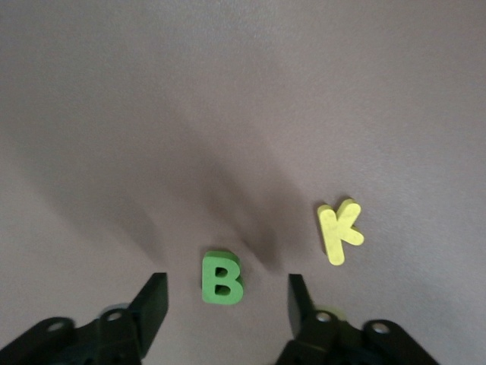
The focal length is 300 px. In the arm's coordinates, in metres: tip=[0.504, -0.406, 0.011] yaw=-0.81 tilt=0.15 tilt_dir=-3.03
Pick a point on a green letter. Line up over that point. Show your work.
Green letter: pixel (222, 279)
Spot straight below the gripper: (229, 287)
Error right in the picture ≈ -0.004 m
Error up in the picture ≈ 0.005 m
Picture right, in the arm's axes = (cos(yaw), sin(yaw)) = (cos(-0.81), sin(-0.81)) = (0.689, -0.724)
Picture up, in the arm's axes = (-sin(yaw), cos(yaw)) = (0.724, 0.689)
Move = error right × picture right + error up × picture up = -0.004 × (0.689, -0.724) + 0.005 × (0.724, 0.689) = (0.001, 0.006) m
Goal = tip + move = (0.504, -0.406) + (0.001, 0.006) = (0.505, -0.400) m
Distance to move = √(0.001² + 0.006²) = 0.006 m
Lined up before the move (within 0.02 m)? 0.006 < 0.02, so yes
